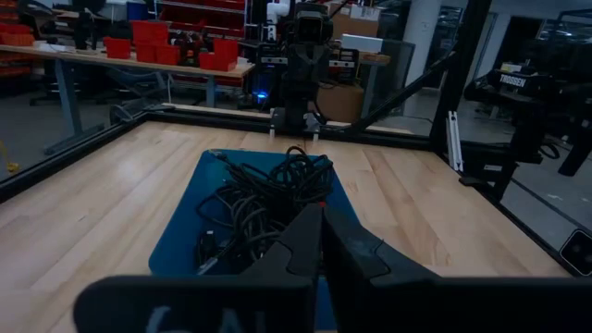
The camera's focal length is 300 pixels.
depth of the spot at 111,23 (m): 3.21
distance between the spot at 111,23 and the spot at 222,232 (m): 3.84
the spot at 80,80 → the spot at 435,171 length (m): 4.24
